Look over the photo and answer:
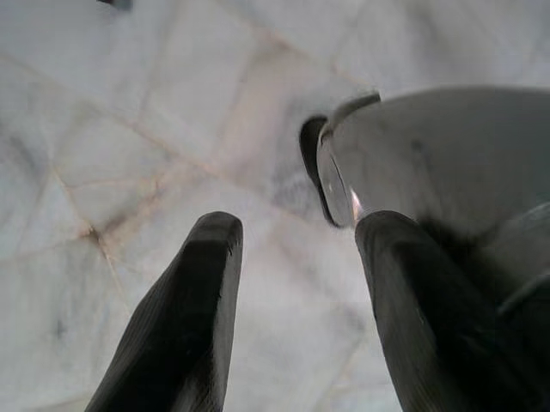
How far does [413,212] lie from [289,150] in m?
0.520

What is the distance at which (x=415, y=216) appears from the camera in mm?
99

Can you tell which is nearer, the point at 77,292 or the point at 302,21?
the point at 302,21

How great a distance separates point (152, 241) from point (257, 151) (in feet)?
0.843

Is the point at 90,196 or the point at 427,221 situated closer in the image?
the point at 427,221

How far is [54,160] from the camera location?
25.20 inches

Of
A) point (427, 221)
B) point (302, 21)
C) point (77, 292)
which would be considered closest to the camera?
point (427, 221)

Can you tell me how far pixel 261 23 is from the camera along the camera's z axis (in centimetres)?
58.0

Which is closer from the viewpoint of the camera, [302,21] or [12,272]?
[302,21]

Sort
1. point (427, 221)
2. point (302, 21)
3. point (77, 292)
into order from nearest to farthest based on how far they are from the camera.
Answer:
point (427, 221) < point (302, 21) < point (77, 292)

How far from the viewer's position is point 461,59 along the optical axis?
1.900ft

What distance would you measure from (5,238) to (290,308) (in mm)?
564

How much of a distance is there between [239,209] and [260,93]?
0.673ft

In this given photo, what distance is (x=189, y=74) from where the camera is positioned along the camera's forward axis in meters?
0.599

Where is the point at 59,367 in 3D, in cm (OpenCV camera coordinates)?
(-44.8, 33.2, 71.4)

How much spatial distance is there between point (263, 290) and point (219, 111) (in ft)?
1.101

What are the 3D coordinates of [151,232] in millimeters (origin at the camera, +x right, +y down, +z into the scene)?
(-235, 50, 648)

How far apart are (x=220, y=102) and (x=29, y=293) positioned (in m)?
0.530

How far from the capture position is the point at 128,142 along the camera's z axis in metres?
0.625

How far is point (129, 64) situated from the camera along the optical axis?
602 mm

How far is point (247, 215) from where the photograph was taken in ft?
2.086

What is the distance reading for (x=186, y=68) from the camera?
598 millimetres

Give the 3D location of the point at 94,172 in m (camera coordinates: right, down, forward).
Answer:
(-0.337, -0.061, 0.638)
